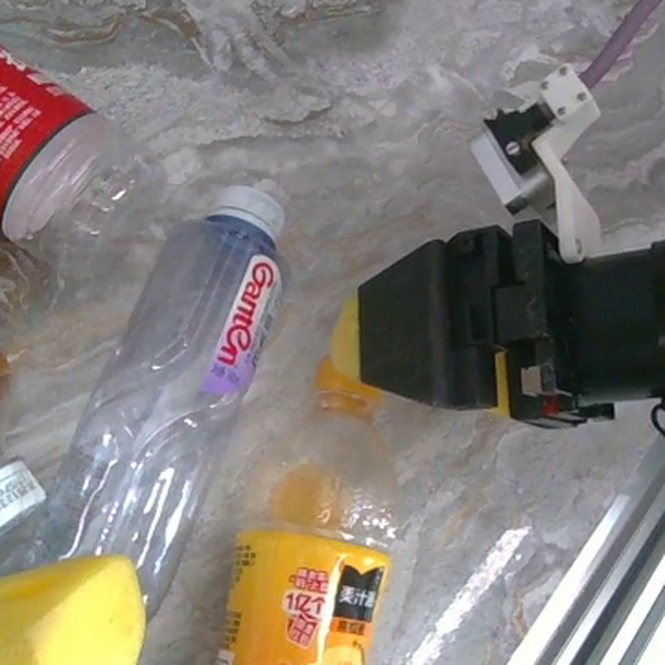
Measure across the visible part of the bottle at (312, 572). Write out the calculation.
True size ≈ 5.7 cm
Edges: (236, 557), (382, 586)
Size in the image = √((382 - 236)² + (586 - 557)²) = 149 px
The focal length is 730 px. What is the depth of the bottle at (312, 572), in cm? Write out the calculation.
Depth = focal length × true size / size in the image = 730 × 5.7 / 149 = 27.9 cm
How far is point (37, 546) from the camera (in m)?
0.256
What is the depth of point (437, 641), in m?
0.337
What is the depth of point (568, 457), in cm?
39.8
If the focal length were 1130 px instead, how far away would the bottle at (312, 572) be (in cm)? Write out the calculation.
Depth = focal length × true size / size in the image = 1130 × 5.7 / 149 = 43.2 cm
